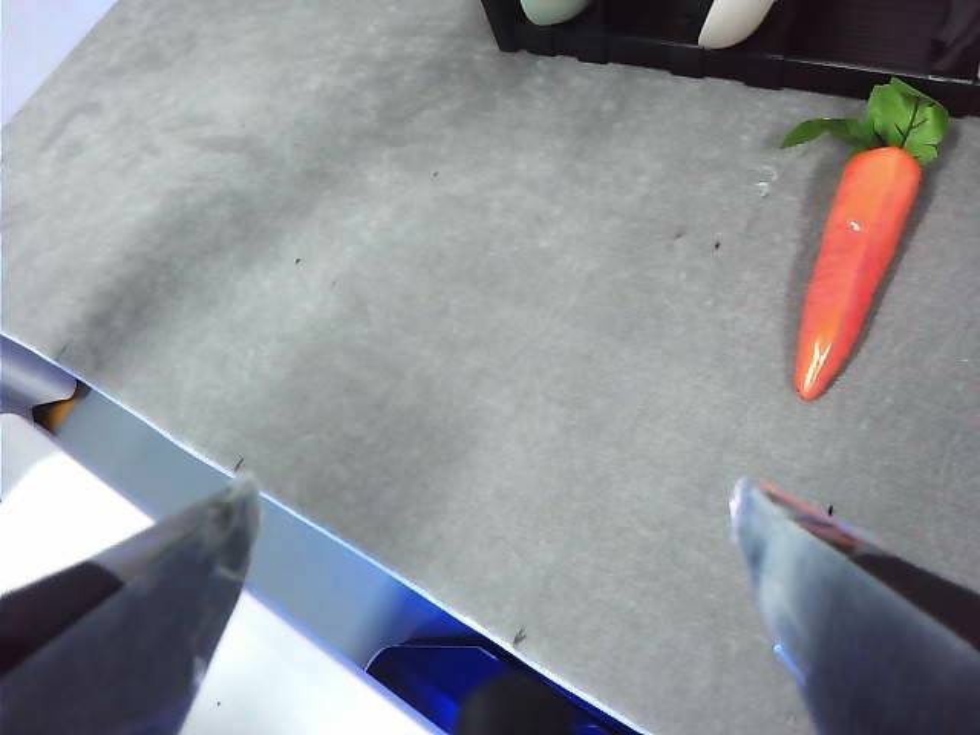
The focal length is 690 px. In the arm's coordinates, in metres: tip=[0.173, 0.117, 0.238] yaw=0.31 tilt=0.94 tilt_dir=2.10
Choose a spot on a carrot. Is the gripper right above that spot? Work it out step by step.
Carrot: pixel (899, 130)
Spot straight below the gripper: (632, 664)
Gap right in the picture ≈ 0.172 m
Gap up in the picture ≈ 0.261 m
Picture right, in the arm's axes = (cos(yaw), sin(yaw)) = (cos(0.31), sin(0.31)) = (0.952, 0.305)
Picture up, in the arm's axes = (-sin(yaw), cos(yaw)) = (-0.305, 0.952)
Move = gap right × picture right + gap up × picture up = 0.172 × (0.952, 0.305) + 0.261 × (-0.305, 0.952) = (0.084, 0.301) m
New position = tip + move = (0.173, 0.117) + (0.084, 0.301) = (0.257, 0.418) m
Distance to move = √(0.084² + 0.301²) = 0.313 m
Lined up (within 0.02 m)? 0.313 ≥ 0.02, so no
